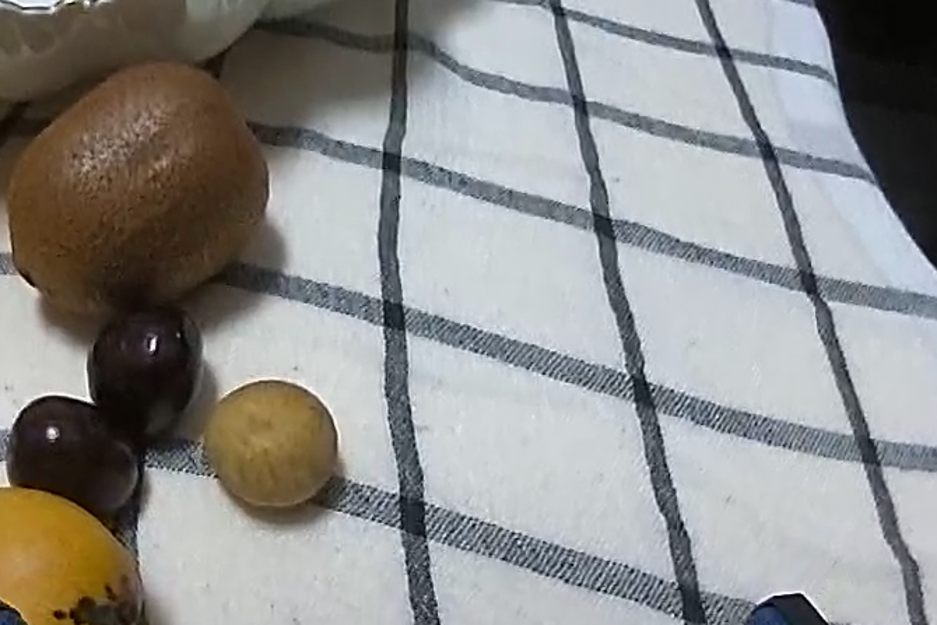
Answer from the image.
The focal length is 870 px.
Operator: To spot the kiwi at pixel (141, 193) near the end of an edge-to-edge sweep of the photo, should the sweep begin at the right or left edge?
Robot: Right.
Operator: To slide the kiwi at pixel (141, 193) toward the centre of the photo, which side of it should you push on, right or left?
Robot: Left.
